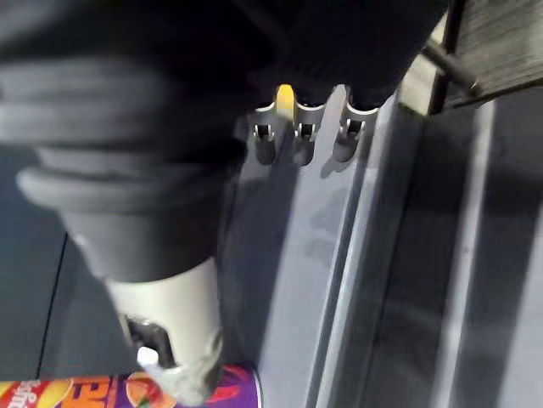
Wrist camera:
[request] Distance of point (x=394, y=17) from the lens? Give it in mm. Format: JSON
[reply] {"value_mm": 60}
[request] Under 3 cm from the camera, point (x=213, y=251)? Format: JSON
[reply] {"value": false}
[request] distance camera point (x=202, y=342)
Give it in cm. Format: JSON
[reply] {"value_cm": 8.2}
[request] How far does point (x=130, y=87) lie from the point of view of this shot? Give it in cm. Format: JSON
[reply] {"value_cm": 4.4}
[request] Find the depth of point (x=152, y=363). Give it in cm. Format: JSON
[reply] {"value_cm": 8.1}
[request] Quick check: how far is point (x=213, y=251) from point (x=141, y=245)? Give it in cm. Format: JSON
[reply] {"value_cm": 2.1}
